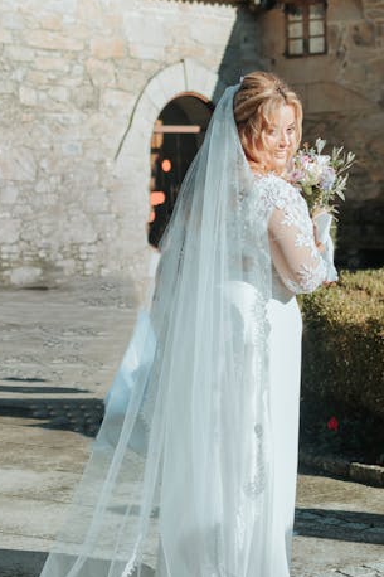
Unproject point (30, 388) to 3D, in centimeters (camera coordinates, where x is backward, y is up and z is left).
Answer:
(-847, -77, 123)

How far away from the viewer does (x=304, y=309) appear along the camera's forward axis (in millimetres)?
6907

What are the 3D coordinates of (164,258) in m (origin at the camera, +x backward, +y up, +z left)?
(-3.78, 0.10, 0.09)

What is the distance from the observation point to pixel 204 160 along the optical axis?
3642mm

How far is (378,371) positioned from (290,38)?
14862mm

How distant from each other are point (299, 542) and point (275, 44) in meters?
16.5

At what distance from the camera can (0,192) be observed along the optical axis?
57.7 feet

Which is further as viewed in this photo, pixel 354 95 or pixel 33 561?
pixel 354 95

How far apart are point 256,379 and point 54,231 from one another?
14.8m

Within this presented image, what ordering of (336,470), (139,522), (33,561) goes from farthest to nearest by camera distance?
(336,470) > (33,561) > (139,522)

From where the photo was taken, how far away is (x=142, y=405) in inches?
145

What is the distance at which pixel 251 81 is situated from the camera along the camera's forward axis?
3.62 meters

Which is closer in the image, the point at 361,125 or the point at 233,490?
the point at 233,490

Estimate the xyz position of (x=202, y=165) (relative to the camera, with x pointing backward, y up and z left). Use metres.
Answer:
(-3.66, 0.41, -0.03)

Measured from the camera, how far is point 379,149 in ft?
62.8

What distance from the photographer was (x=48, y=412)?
24.6 feet

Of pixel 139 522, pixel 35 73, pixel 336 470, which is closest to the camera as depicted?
pixel 139 522

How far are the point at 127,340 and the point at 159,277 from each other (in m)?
7.33

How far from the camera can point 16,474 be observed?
577 centimetres

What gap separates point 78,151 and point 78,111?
2.18 feet

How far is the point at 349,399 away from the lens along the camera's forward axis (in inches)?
245

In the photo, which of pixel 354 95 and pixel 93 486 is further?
pixel 354 95

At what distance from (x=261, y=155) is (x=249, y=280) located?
413mm
